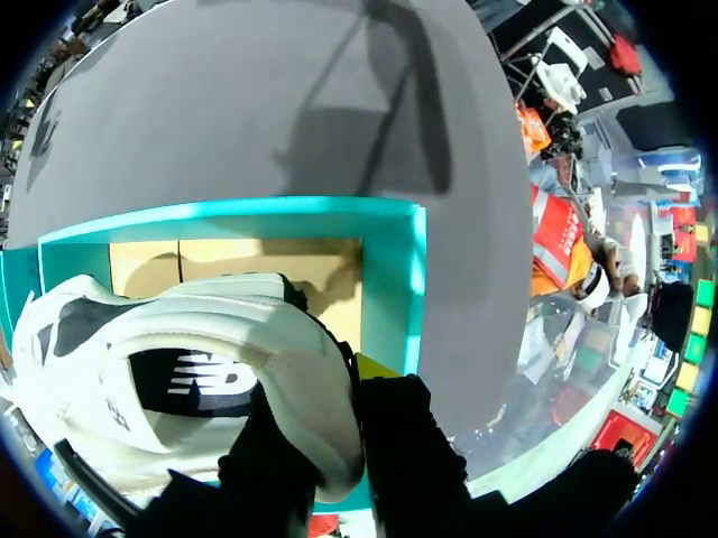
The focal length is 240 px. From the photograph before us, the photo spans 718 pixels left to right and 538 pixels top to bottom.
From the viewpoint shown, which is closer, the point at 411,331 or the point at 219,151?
the point at 411,331

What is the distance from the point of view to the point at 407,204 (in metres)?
0.12

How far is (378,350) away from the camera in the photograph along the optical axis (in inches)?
7.38

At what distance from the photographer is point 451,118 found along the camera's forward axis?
0.26m

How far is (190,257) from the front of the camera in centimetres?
22.7

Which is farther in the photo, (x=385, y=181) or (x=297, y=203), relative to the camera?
(x=385, y=181)

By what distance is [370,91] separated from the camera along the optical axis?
0.789ft

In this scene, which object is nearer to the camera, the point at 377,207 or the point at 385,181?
the point at 377,207

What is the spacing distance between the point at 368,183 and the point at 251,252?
148mm

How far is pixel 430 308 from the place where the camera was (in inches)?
11.03

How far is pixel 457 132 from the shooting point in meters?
0.26

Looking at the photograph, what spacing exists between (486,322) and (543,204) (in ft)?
2.53

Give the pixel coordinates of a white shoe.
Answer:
[201, 360]

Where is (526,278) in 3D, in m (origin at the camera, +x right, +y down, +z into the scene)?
(0.282, 0.019, 0.300)

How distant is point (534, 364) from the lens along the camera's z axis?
4.216ft

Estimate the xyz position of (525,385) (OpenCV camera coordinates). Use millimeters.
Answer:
(1439, 967, 1356)

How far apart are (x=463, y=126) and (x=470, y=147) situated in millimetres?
34

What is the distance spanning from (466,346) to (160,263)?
416mm
